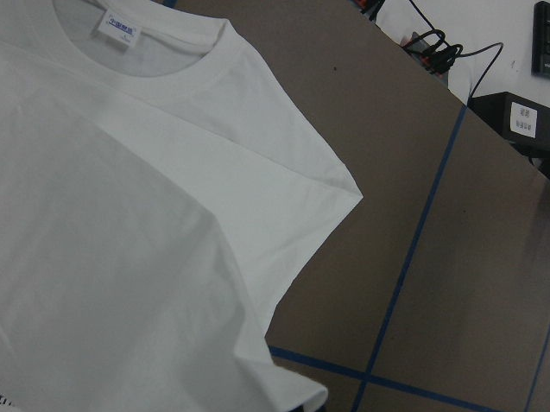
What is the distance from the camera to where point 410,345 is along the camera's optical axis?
21.44 inches

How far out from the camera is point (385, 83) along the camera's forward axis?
479mm

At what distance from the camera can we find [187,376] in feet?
0.883

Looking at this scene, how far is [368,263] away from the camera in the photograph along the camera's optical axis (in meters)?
0.493

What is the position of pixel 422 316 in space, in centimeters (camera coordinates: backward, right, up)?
(-55.2, 20.3, -15.2)

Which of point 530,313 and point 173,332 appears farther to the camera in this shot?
point 530,313

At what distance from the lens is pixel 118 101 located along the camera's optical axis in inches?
13.29

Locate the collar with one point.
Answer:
(190, 63)

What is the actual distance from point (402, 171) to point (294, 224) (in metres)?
0.170

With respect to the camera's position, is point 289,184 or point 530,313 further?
point 530,313

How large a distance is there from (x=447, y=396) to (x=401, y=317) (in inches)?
6.97

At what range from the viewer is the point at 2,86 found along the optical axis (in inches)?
11.70

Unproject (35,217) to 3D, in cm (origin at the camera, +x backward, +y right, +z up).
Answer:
(-31.3, -18.7, -0.9)

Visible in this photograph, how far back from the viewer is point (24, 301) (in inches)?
12.03

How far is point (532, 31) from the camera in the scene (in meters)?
0.770

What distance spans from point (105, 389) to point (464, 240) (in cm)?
50.1

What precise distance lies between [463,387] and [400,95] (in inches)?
17.83

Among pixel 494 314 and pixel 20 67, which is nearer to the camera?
pixel 20 67
